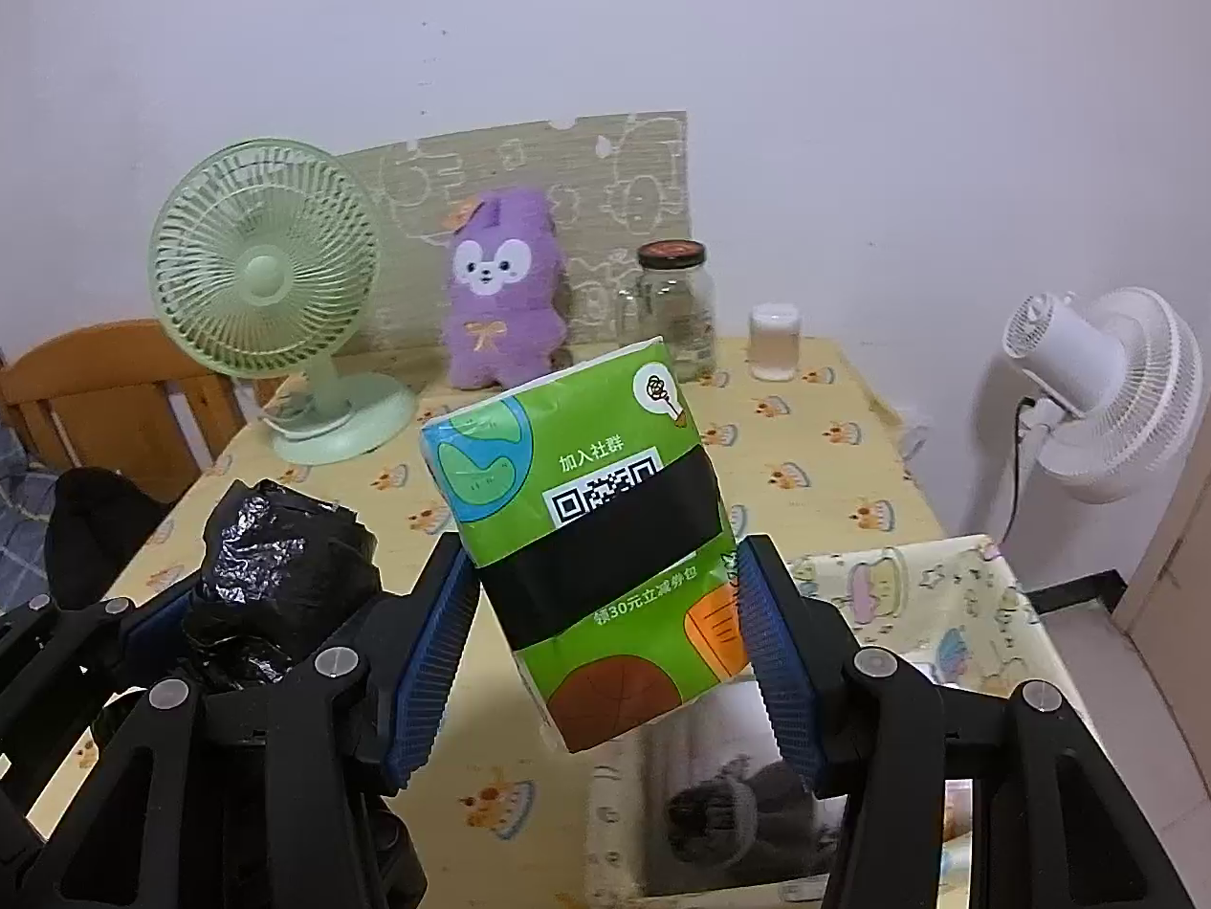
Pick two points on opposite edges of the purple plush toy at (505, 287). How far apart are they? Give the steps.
Real span ≈ 11.8 cm
Edges: (449, 290), (556, 285)
Span in pixels = √((556 - 449)² + (290 - 285)²) = 107 px
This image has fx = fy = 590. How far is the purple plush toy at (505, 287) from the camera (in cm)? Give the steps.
Distance from the camera = focal length · real span / span in pixels = 590 · 11.8 / 107 = 65.1 cm
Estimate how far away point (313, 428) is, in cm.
56.5
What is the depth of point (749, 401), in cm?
58.3
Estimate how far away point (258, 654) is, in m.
0.10
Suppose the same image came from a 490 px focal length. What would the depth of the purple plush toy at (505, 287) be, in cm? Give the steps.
Distance from the camera = focal length · real span / span in pixels = 490 · 11.8 / 107 = 54.0 cm
